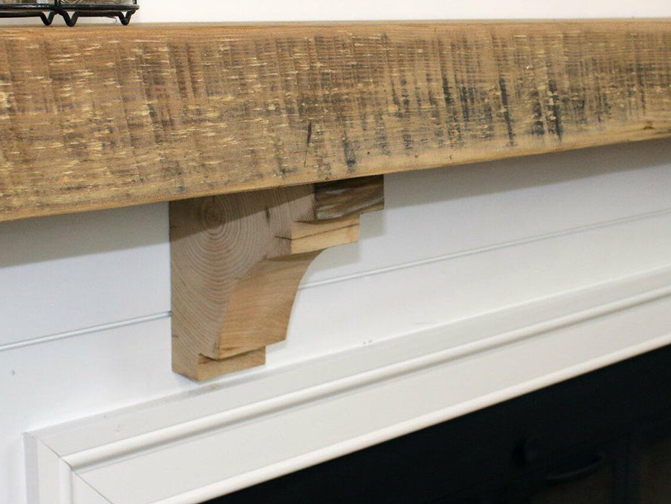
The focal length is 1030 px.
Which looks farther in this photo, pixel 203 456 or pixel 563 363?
pixel 563 363

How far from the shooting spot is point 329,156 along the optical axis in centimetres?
65

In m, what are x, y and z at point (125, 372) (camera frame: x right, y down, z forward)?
(-0.17, 0.10, 0.88)

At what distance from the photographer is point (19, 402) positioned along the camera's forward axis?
823 millimetres

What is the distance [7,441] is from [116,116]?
366 millimetres

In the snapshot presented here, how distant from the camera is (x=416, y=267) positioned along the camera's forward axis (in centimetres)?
104

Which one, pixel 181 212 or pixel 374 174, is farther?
pixel 181 212

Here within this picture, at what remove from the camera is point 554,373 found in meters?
1.18

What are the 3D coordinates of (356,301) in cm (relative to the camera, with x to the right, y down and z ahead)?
(2, 5, 101)

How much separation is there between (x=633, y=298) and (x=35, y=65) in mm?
878

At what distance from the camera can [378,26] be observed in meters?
0.67

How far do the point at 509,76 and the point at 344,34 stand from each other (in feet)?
0.47

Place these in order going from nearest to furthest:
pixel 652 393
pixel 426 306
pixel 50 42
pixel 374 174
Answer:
pixel 50 42 < pixel 374 174 < pixel 426 306 < pixel 652 393

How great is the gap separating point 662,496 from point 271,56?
3.56 ft

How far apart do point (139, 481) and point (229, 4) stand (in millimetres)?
409

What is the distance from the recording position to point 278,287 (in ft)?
2.88

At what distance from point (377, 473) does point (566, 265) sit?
0.32 meters

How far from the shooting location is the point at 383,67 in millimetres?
671

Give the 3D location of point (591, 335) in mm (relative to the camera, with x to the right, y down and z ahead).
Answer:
(303, 98, 1212)

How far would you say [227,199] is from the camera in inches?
32.1

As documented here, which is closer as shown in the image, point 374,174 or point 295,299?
point 374,174

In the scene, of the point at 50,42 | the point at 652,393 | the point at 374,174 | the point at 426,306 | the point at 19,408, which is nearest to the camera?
the point at 50,42

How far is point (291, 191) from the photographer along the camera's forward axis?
79 cm
